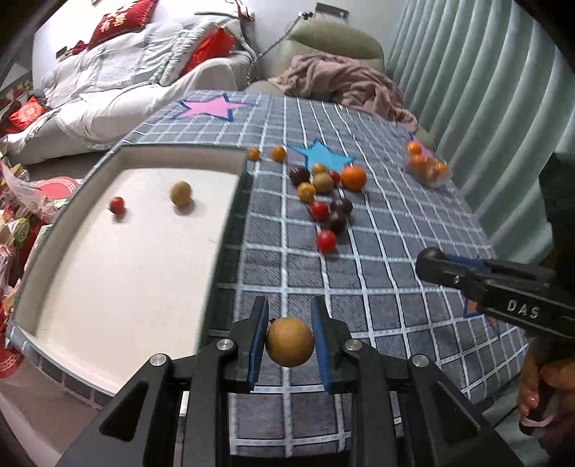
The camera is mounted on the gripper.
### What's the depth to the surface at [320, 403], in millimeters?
Somewhere near 136mm.

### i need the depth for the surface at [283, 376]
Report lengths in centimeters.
Around 14.6cm.

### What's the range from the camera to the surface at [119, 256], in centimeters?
It's about 17.1cm away.

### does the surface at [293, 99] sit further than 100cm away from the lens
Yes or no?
No.

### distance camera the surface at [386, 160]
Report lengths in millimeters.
That's 414mm.

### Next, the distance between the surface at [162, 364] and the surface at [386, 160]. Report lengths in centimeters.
Close to 48.7cm.

